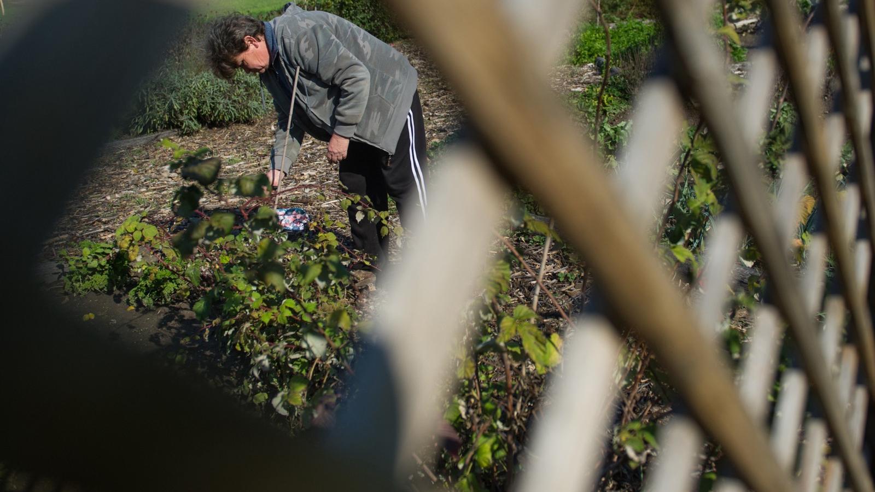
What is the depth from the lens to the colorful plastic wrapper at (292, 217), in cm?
438.3
